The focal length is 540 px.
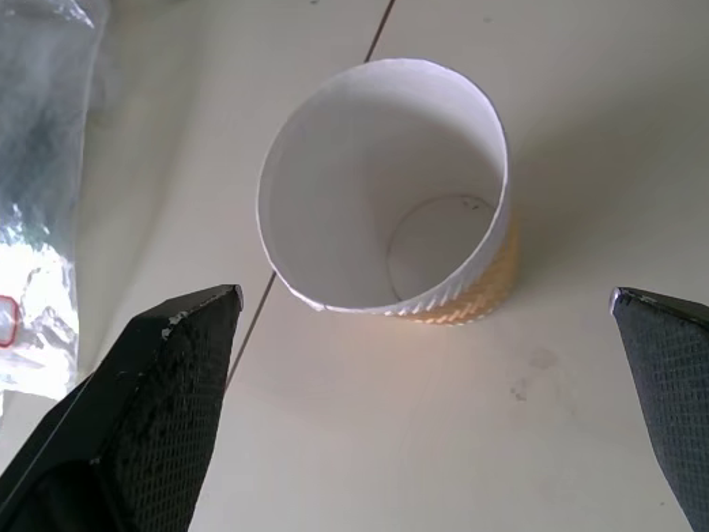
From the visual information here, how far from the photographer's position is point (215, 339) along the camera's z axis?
0.281 feet

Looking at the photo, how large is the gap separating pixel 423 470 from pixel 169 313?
0.498 ft

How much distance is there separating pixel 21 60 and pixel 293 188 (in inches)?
8.36

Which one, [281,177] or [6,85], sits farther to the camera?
[6,85]

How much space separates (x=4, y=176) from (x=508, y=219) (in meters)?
0.255

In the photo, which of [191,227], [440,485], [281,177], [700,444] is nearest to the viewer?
[700,444]

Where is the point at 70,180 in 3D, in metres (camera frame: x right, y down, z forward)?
(-0.142, -0.043, 0.271)

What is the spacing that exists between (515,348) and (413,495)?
6.7 centimetres

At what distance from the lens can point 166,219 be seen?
280mm

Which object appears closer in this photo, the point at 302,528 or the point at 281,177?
the point at 281,177

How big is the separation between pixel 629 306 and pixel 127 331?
8.1cm

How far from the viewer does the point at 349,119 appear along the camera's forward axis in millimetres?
163

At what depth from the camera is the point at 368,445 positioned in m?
0.210

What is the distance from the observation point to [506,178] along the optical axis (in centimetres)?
12.7

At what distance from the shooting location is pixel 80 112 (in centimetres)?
27.7

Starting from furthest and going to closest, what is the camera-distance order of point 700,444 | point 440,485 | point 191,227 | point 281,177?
point 191,227 → point 440,485 → point 281,177 → point 700,444

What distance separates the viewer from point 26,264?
0.273 m

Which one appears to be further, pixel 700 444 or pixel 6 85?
pixel 6 85

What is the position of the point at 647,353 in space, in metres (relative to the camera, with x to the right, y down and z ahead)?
(0.049, 0.014, 0.087)

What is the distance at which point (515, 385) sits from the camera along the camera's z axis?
19.3 cm

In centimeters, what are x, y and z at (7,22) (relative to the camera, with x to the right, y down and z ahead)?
(-18.2, -12.8, 28.4)

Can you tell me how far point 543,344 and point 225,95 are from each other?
0.657 feet

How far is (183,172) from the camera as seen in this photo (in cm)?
28.2
